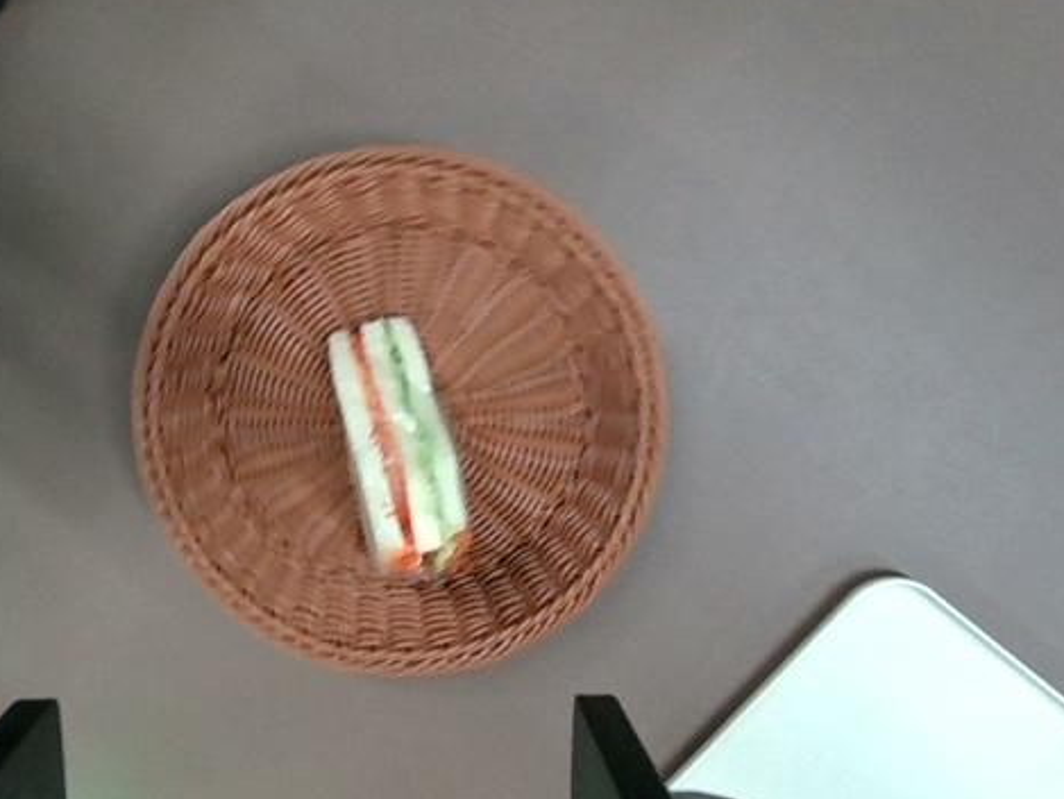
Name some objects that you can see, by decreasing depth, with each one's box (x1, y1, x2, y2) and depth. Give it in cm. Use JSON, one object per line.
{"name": "brown wicker basket", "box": [134, 148, 667, 674], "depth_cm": 50.9}
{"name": "sandwich", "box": [329, 318, 470, 574], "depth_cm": 43.8}

